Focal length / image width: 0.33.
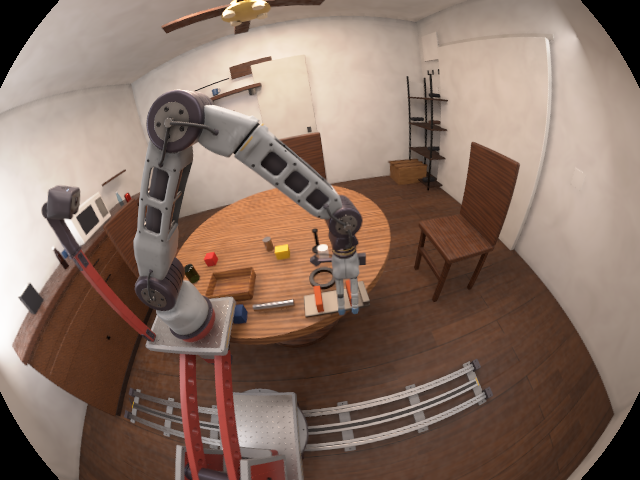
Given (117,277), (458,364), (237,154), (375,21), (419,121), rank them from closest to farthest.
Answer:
1. (237,154)
2. (458,364)
3. (117,277)
4. (375,21)
5. (419,121)

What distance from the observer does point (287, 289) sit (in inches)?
31.31

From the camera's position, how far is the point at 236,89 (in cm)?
218.6

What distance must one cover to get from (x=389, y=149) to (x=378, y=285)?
8.050 ft

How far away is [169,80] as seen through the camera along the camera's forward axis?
1.991 m

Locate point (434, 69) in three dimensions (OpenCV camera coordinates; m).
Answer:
(1.636, -2.435, 2.045)

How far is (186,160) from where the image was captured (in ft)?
1.045

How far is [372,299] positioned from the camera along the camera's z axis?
1.565 metres

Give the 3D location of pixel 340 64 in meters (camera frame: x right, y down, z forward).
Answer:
(0.289, -2.470, 2.285)

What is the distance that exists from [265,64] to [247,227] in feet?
8.181

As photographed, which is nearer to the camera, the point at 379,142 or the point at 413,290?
the point at 413,290

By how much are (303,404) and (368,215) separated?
1.173 m

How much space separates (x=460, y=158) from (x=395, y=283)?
1.918m

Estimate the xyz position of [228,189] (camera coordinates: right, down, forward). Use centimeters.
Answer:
(-151.8, -83.8, 325.4)

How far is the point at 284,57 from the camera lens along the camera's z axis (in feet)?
7.056

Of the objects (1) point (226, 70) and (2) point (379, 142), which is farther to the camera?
(2) point (379, 142)

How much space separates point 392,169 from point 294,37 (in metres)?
2.526

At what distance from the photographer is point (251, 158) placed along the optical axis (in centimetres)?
32.3

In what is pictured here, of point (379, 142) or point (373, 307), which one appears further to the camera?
point (379, 142)

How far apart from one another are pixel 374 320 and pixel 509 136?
2124 mm

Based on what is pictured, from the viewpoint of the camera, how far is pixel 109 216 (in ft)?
4.574

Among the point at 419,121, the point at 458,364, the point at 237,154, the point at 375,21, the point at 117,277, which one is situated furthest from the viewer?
the point at 419,121

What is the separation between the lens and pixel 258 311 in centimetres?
72.6
